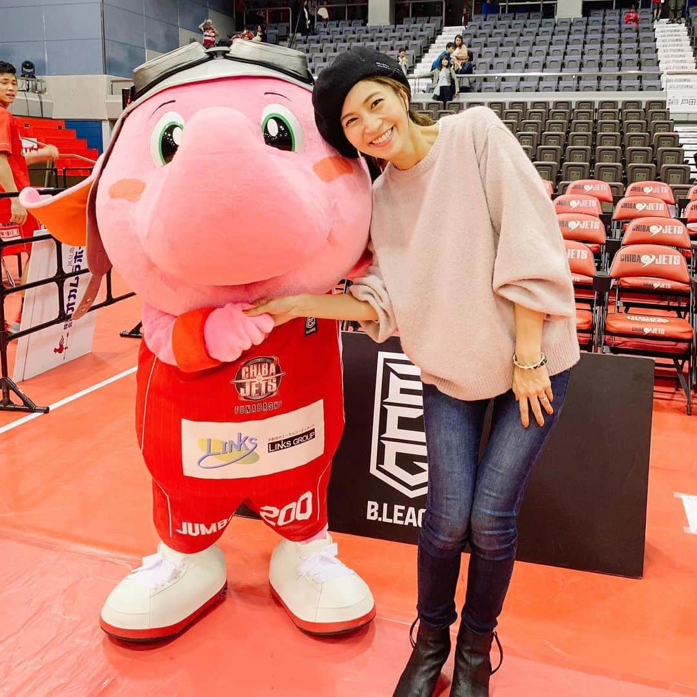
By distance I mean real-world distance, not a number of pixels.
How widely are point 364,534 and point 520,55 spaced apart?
14.4 meters

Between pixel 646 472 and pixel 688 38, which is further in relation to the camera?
pixel 688 38

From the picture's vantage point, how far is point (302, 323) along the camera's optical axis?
1787mm

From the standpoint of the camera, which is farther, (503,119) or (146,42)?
(146,42)

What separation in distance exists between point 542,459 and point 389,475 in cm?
53

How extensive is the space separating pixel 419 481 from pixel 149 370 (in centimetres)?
104

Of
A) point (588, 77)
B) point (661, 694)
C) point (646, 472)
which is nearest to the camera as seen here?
point (661, 694)

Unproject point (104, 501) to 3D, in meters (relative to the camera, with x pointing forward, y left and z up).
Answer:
(2.68, 0.96, -0.60)

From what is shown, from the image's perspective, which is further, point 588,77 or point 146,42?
point 146,42

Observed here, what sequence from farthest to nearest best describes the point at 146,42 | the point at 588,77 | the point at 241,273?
the point at 146,42 → the point at 588,77 → the point at 241,273

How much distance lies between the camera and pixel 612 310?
16.9 feet

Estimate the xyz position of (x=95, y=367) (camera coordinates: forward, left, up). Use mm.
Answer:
(4426, 1646, -124)

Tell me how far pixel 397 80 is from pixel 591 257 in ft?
10.8

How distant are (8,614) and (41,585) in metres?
0.14

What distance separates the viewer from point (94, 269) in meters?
1.85

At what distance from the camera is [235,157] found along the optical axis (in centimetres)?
128

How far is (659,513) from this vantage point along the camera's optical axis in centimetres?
267

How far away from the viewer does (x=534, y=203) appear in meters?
1.42

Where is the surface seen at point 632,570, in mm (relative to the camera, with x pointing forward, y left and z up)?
(2266, -948, -739)

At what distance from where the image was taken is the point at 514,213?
4.56 ft

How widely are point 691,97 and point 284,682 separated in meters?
12.3

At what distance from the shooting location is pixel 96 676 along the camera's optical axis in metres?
1.77

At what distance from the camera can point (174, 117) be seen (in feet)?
5.03
